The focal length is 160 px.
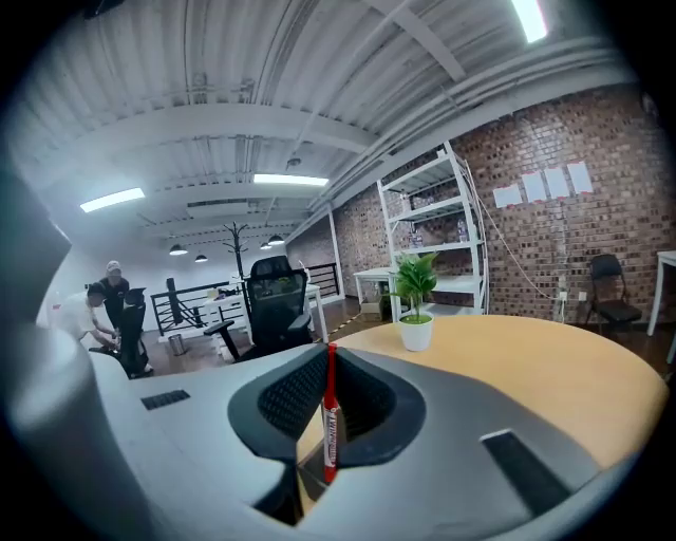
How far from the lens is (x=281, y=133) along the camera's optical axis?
1481mm

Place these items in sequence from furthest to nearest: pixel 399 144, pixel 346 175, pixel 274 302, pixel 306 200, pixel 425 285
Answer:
pixel 306 200, pixel 346 175, pixel 399 144, pixel 274 302, pixel 425 285

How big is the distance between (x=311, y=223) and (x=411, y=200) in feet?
11.128

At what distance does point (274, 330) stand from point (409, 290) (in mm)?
1034

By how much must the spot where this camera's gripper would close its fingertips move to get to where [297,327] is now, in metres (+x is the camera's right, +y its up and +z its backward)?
(-0.166, -0.218, -0.616)

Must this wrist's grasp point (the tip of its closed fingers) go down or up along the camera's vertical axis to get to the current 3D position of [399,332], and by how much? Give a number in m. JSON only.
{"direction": "down", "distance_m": 0.179}

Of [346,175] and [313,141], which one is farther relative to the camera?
[346,175]

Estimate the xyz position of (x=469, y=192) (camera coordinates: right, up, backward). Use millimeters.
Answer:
(1313, 749, -1178)

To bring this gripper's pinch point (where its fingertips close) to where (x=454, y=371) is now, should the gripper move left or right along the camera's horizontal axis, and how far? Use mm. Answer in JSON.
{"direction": "right", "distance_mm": 291}

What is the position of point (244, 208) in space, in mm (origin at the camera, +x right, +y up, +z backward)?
(-2094, 1440, -3322)

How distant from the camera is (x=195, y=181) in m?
2.211

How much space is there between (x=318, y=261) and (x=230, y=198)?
9.853 ft

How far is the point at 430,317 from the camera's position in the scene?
1.363 feet

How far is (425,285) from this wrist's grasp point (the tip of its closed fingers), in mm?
379

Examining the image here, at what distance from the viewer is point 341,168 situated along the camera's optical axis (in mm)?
2898

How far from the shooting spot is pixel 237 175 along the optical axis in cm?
251.1

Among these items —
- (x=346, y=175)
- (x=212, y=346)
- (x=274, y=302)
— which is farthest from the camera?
(x=346, y=175)

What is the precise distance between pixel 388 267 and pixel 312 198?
2556 mm

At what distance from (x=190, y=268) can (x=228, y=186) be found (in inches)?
120.53

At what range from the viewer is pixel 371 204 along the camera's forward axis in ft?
9.241

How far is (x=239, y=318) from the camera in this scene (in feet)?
9.912

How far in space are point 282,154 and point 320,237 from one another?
8.600ft

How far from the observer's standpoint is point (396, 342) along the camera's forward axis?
48.2 cm

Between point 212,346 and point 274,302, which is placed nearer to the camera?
point 274,302

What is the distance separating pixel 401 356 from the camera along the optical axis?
0.402 m

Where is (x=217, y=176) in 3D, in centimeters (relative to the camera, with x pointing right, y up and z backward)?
(-212.8, 169.8, -227.5)
